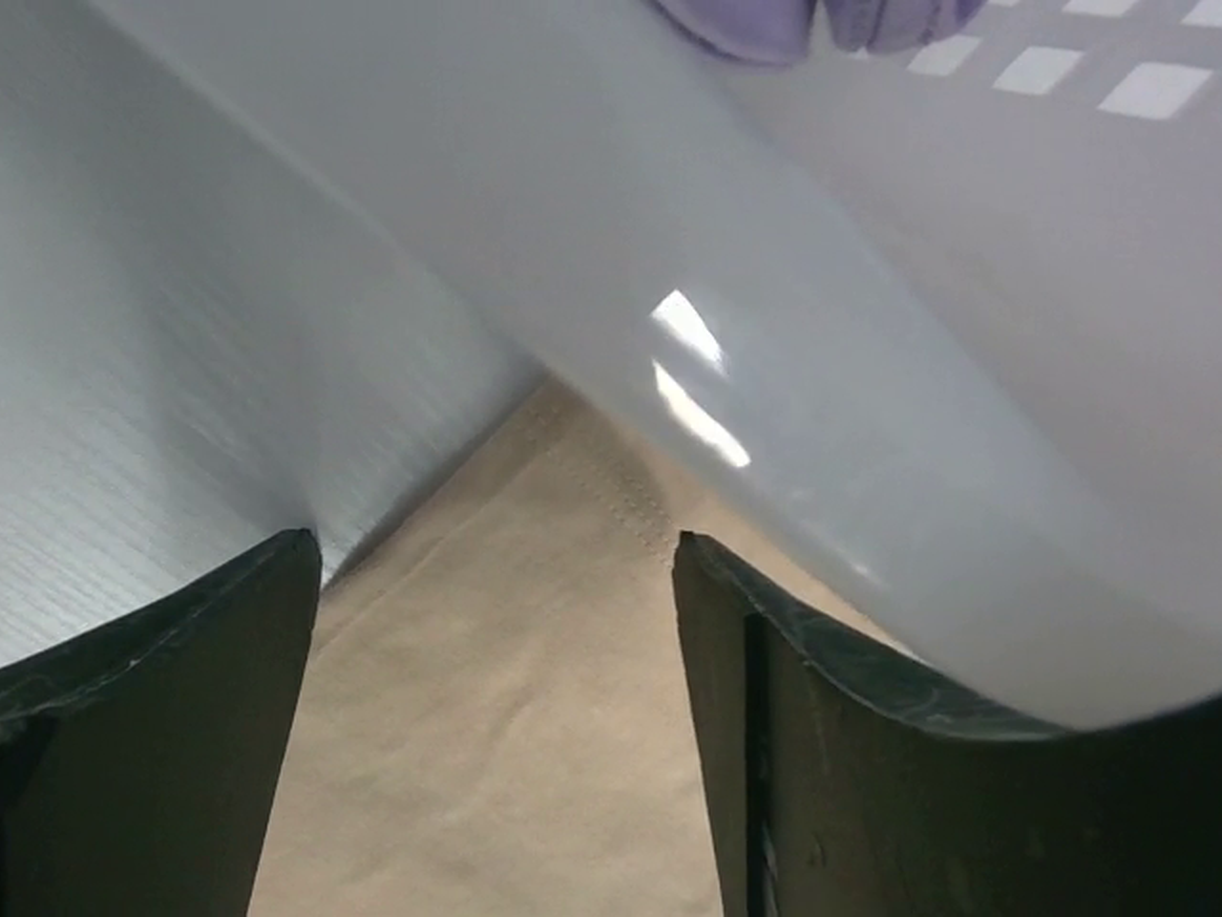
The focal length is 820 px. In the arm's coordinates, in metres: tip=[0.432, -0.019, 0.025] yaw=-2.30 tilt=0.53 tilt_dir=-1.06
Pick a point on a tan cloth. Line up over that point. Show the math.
Tan cloth: pixel (524, 709)
Spot straight below the gripper: (484, 534)
Error right in the picture ≈ 0.008 m
Error up in the picture ≈ -0.043 m
Picture right, in the arm's axes = (cos(yaw), sin(yaw)) = (cos(-2.30), sin(-2.30)) = (-0.666, -0.746)
Picture up, in the arm's axes = (-sin(yaw), cos(yaw)) = (0.746, -0.666)
Move = error right × picture right + error up × picture up = 0.008 × (-0.666, -0.746) + (-0.043) × (0.746, -0.666) = (-0.037, 0.023) m
New position = tip + move = (0.432, -0.019) + (-0.037, 0.023) = (0.395, 0.004) m
Length of the move = √((-0.037)² + 0.023²) = 0.044 m
Lined up before the move (within 0.02 m)? 0.044 ≥ 0.02, so no
